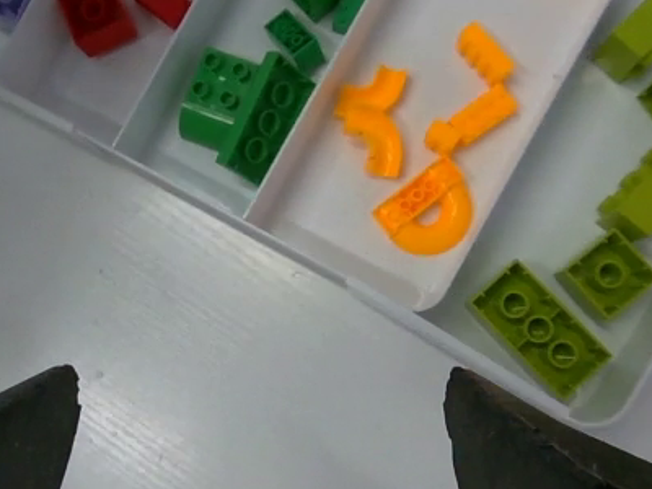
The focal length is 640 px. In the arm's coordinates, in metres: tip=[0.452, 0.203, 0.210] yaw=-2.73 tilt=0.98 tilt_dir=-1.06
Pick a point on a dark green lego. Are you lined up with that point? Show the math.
Dark green lego: pixel (612, 274)
Going straight down, the gripper lands at: (332, 372)
Offset right in the image ≈ 0.136 m
Offset up in the image ≈ 0.046 m
Image right, in the arm's axes = (cos(yaw), sin(yaw)) = (cos(-2.73), sin(-2.73)) = (-0.916, -0.400)
Image up, in the arm's axes = (-sin(yaw), cos(yaw)) = (0.400, -0.916)
Move = offset right × image right + offset up × image up = 0.136 × (-0.916, -0.400) + 0.046 × (0.400, -0.916) = (-0.106, -0.097) m
Target = tip + move = (0.452, 0.203) + (-0.106, -0.097) = (0.346, 0.106) m
Distance to move = √((-0.106)² + (-0.097)²) = 0.144 m
Lined up (within 0.02 m)? 0.144 ≥ 0.02, so no
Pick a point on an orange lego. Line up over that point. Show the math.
Orange lego: pixel (484, 54)
Going straight down, the gripper lands at: (332, 372)
Offset right in the image ≈ 0.081 m
Offset up in the image ≈ 0.160 m
Image right, in the arm's axes = (cos(yaw), sin(yaw)) = (cos(-2.73), sin(-2.73)) = (-0.916, -0.400)
Image up, in the arm's axes = (-sin(yaw), cos(yaw)) = (0.400, -0.916)
Move = offset right × image right + offset up × image up = 0.081 × (-0.916, -0.400) + 0.160 × (0.400, -0.916) = (-0.010, -0.179) m
Target = tip + move = (0.452, 0.203) + (-0.010, -0.179) = (0.442, 0.024) m
Distance to move = √((-0.010)² + (-0.179)²) = 0.179 m
Lined up before the move (within 0.02 m)? 0.179 ≥ 0.02, so no
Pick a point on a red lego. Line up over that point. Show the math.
Red lego: pixel (100, 22)
Going straight down, the gripper lands at: (332, 372)
Offset right in the image ≈ -0.123 m
Offset up in the image ≈ 0.190 m
Image right, in the arm's axes = (cos(yaw), sin(yaw)) = (cos(-2.73), sin(-2.73)) = (-0.916, -0.400)
Image up, in the arm's axes = (-sin(yaw), cos(yaw)) = (0.400, -0.916)
Move = offset right × image right + offset up × image up = -0.123 × (-0.916, -0.400) + 0.190 × (0.400, -0.916) = (0.189, -0.125) m
Target = tip + move = (0.452, 0.203) + (0.189, -0.125) = (0.641, 0.078) m
Distance to move = √(0.189² + (-0.125)²) = 0.227 m
Lined up before the move (within 0.02 m)? 0.227 ≥ 0.02, so no
